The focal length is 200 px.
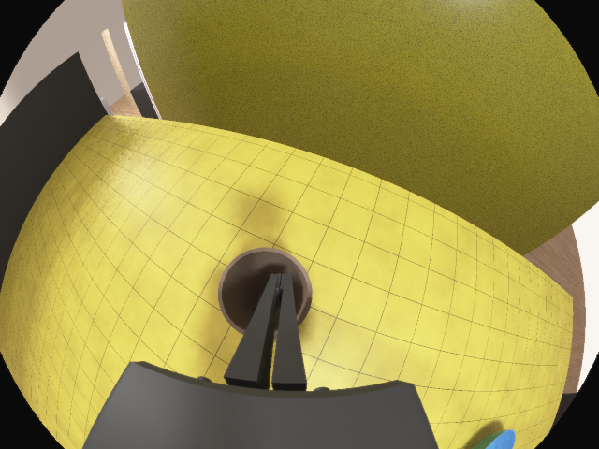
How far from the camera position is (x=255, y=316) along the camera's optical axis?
0.083 meters

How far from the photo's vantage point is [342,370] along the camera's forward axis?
0.583 ft

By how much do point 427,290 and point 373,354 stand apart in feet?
0.357

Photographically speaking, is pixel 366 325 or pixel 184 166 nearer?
pixel 366 325

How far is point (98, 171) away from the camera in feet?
1.055

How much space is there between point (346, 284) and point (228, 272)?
0.467 ft

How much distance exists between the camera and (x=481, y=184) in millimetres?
435

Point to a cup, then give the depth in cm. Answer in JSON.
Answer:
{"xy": [253, 281], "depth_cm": 18.2}

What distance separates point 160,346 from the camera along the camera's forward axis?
0.176 m

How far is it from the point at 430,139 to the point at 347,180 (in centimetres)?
34.9

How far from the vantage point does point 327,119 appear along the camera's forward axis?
541mm

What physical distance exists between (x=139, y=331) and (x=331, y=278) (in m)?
0.264

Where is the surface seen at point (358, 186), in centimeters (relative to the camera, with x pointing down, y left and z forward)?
(-5.8, -9.1, 29.7)

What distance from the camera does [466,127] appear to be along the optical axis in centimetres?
34.5

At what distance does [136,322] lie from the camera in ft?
0.610

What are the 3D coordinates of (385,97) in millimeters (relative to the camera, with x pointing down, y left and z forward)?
(-318, -215, 406)

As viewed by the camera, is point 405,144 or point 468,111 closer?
point 468,111

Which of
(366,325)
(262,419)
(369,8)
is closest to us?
(262,419)
